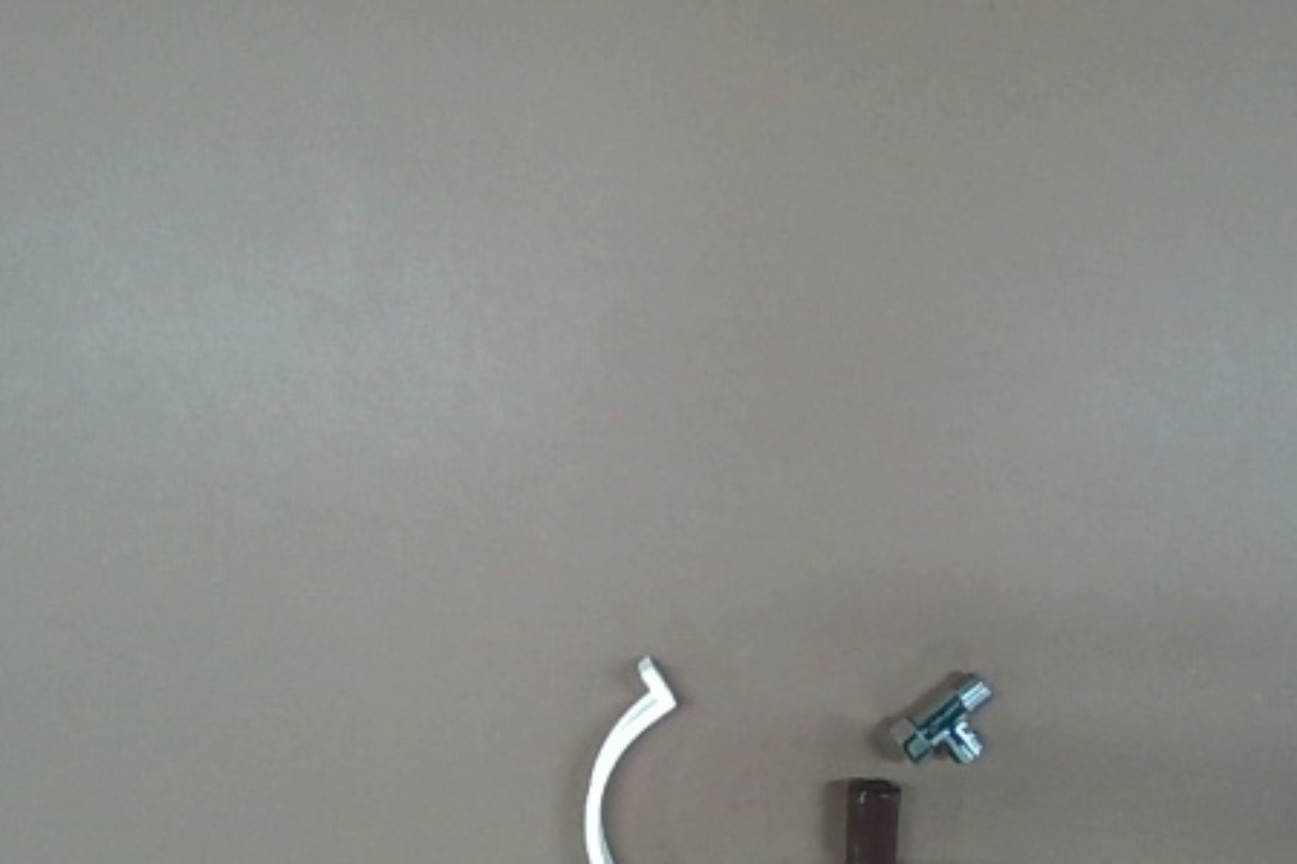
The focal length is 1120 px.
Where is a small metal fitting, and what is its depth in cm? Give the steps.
Pixel: (940, 726)
Edges: (907, 759), (984, 704)
Apparent span = √((984 − 907)² + (759 − 704)²) = 95 px
Real span ≈ 5.3 cm
Depth = focal length × real span ÷ apparent span = 1120 × 5.3 ÷ 95 = 62.5 cm
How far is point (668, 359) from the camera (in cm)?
61.1
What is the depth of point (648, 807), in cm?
63.0
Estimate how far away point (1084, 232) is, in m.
0.62
